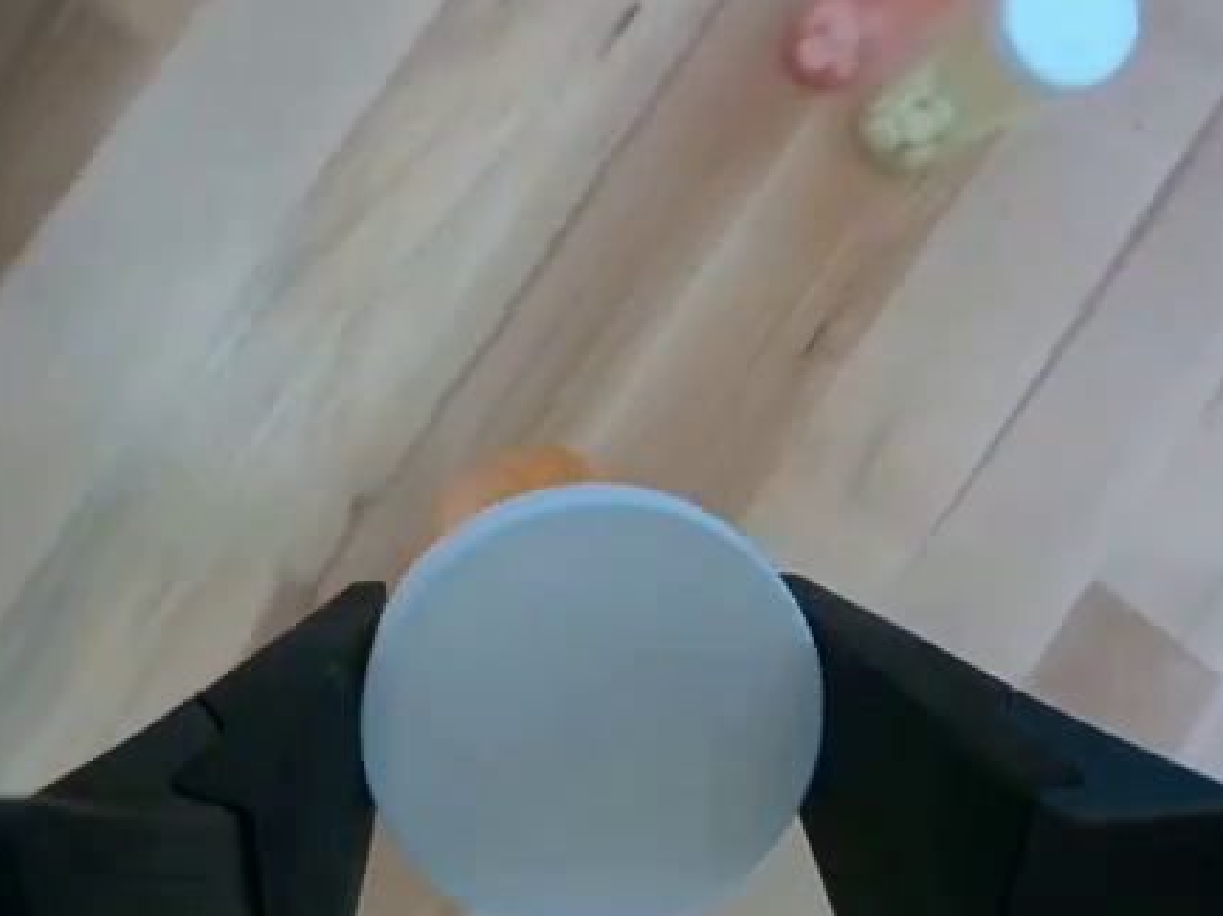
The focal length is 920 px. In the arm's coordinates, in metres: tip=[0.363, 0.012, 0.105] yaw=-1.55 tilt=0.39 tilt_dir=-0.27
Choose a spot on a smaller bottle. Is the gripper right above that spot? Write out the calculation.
Smaller bottle: at (1049, 43)
Spot straight below the gripper: (569, 624)
Error right in the picture: about 0.100 m
Error up in the picture: about 0.099 m
Picture right, in the arm's axes = (cos(yaw), sin(yaw)) = (cos(-1.55), sin(-1.55)) = (0.021, -1.000)
Picture up, in the arm's axes = (-sin(yaw), cos(yaw)) = (1.000, 0.021)
Move = error right * picture right + error up * picture up = 0.100 * (0.021, -1.000) + 0.099 * (1.000, 0.021) = (0.101, -0.098) m
Goal = tip + move = (0.363, 0.012) + (0.101, -0.098) = (0.464, -0.086) m
Distance to move = sqrt(0.101^2 + (-0.098)^2) = 0.141 m
Lined up (within 0.02 m)? 0.141 >= 0.02, so no
